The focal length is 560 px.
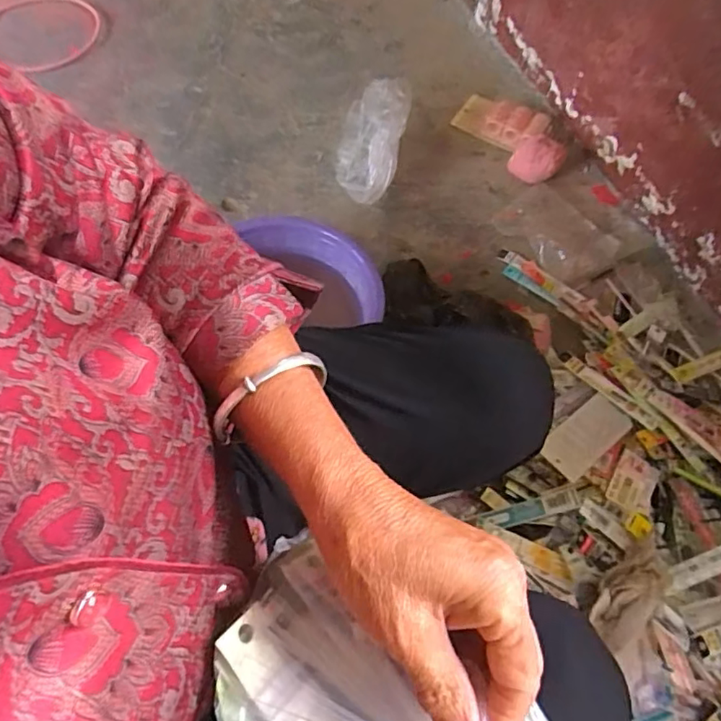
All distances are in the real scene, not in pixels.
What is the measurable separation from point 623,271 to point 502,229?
222mm

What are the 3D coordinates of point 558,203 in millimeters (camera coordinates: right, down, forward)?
(376, -298, 1050)

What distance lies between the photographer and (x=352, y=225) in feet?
3.27

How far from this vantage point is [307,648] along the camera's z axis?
261 mm

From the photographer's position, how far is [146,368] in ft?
0.74

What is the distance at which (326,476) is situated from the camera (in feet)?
0.79

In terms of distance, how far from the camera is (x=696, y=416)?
810mm

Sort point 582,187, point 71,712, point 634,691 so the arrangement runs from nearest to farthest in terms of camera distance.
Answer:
point 71,712, point 634,691, point 582,187

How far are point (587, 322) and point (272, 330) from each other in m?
0.76

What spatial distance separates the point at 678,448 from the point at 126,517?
0.79m

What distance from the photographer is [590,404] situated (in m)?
0.81

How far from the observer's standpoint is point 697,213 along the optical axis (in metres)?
0.93

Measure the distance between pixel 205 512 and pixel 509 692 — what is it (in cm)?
14.3

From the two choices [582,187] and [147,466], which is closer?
[147,466]

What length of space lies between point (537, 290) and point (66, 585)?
879 mm

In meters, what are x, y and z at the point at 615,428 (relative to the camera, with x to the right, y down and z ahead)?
(0.360, 0.095, 0.791)

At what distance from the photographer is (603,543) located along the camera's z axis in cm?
70.1

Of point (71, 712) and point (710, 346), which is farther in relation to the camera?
point (710, 346)

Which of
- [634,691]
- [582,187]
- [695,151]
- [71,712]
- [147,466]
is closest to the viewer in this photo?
[71,712]

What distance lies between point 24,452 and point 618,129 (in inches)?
46.03

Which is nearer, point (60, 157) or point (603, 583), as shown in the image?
point (60, 157)

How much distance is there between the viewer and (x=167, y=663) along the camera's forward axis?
0.21 meters

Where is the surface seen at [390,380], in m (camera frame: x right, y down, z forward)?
(0.021, 0.013, 0.384)
